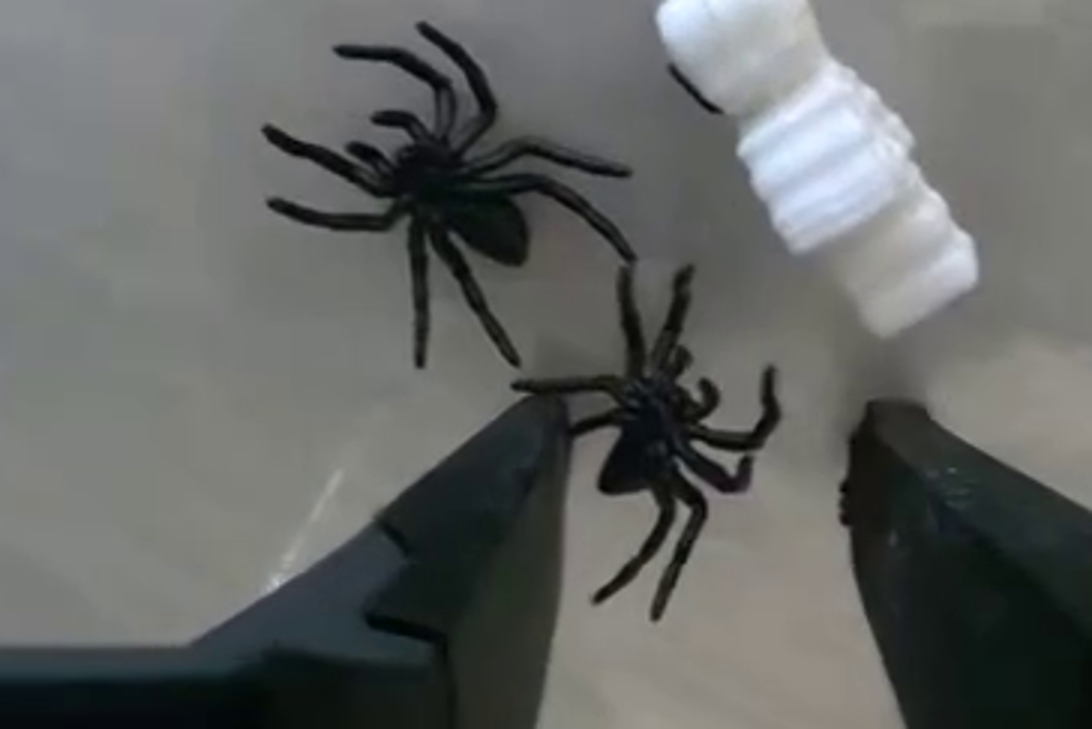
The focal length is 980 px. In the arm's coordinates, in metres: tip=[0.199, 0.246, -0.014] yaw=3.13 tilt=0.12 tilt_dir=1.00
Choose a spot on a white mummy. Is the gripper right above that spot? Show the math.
White mummy: at (814, 139)
Spot straight below the gripper: (728, 447)
Offset right in the image ≈ 0.006 m
Offset up in the image ≈ 0.039 m
Image right, in the arm's axes = (cos(yaw), sin(yaw)) = (cos(3.13), sin(3.13)) = (-1.000, 0.012)
Image up, in the arm's axes = (-sin(yaw), cos(yaw)) = (-0.012, -1.000)
Move = offset right * image right + offset up * image up = 0.006 * (-1.000, 0.012) + 0.039 * (-0.012, -1.000) = (-0.006, -0.039) m
Goal = tip + move = (0.199, 0.246) + (-0.006, -0.039) = (0.193, 0.207) m
Distance to move = sqrt((-0.006)^2 + (-0.039)^2) = 0.039 m
Lined up (within 0.02 m)? 0.039 >= 0.02, so no
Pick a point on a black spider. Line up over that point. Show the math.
Black spider: at (664, 436)
Spot straight below the gripper: (728, 447)
Offset right in the image ≈ -0.007 m
Offset up in the image ≈ 0.008 m
Image right, in the arm's axes = (cos(yaw), sin(yaw)) = (cos(3.13), sin(3.13)) = (-1.000, 0.012)
Image up, in the arm's axes = (-sin(yaw), cos(yaw)) = (-0.012, -1.000)
Move = offset right * image right + offset up * image up = -0.007 * (-1.000, 0.012) + 0.008 * (-0.012, -1.000) = (0.007, -0.008) m
Goal = tip + move = (0.199, 0.246) + (0.007, -0.008) = (0.206, 0.238) m
Distance to move = sqrt(0.007^2 + (-0.008)^2) = 0.011 m
Lined up before the move (within 0.02 m)? 0.011 < 0.02, so yes
